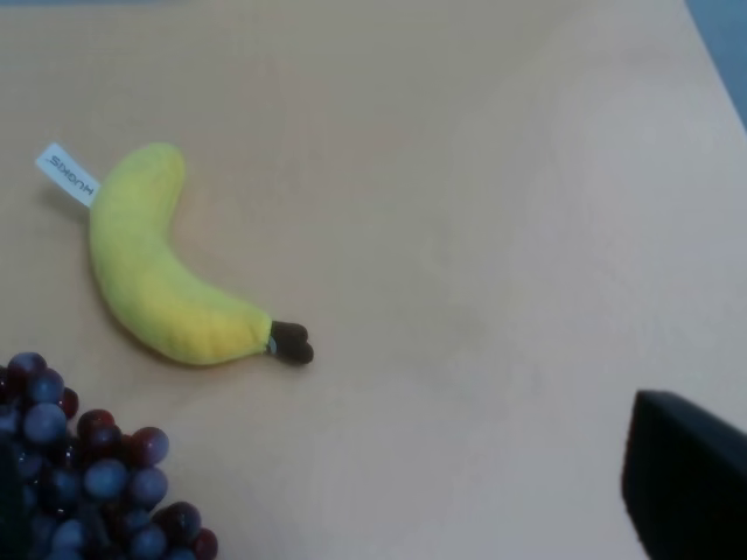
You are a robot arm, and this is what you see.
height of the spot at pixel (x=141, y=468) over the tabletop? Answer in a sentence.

It's 43 mm up.

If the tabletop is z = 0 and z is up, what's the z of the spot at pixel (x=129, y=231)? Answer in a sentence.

Its height is 44 mm.

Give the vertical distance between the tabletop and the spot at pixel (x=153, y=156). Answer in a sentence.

Its height is 32 mm.

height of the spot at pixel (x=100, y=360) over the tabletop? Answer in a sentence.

It's 0 mm up.

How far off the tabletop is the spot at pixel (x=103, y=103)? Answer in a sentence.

Its height is 0 mm.

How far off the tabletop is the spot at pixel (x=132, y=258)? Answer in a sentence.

It's 46 mm up.

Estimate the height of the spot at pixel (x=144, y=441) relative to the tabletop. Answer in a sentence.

It's 46 mm up.

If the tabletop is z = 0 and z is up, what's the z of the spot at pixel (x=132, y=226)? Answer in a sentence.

It's 43 mm up.

